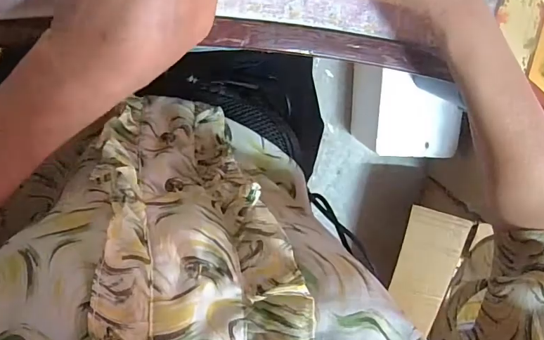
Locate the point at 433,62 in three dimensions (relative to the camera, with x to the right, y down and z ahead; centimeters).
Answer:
(13.4, -8.8, 32.8)

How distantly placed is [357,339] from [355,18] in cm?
22.5

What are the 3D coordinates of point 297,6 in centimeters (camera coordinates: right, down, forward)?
(2.3, -11.8, 30.1)

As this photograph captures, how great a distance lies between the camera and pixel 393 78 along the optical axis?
92.1 centimetres

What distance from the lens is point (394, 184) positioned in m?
1.178

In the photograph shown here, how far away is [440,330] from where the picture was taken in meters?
0.280

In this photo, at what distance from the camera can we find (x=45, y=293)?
147 mm

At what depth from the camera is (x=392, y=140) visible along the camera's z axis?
38.47 inches

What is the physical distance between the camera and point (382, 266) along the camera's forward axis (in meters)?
1.272

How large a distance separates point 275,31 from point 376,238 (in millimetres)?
1026

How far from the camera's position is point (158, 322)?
0.165 m

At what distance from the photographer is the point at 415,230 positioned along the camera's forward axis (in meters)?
1.021

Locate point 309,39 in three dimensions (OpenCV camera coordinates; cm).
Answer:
(3.0, -9.3, 30.4)

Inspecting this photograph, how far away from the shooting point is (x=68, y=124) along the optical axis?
0.206m
